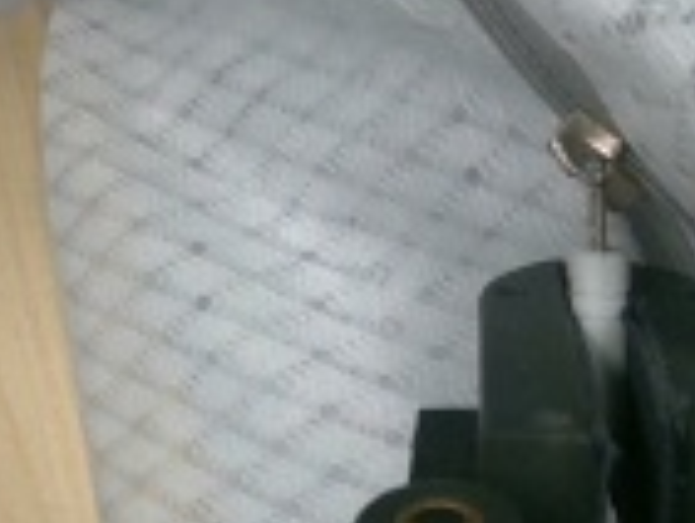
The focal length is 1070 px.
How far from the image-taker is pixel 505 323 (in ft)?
0.29

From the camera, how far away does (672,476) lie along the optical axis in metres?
0.07

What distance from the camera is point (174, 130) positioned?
148 mm

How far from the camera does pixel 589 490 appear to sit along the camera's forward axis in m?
0.07

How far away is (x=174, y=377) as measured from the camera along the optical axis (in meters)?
0.14

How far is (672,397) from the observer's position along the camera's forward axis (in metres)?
0.07

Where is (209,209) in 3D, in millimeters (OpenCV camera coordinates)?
(-17, -7, 143)

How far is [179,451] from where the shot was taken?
5.33 inches

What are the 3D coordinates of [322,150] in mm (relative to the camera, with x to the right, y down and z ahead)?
(-3, -14, 140)

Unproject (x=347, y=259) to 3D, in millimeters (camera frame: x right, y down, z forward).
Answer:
(1, 0, 137)

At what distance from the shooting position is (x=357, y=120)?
0.459 feet

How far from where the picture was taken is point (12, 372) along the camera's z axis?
163mm
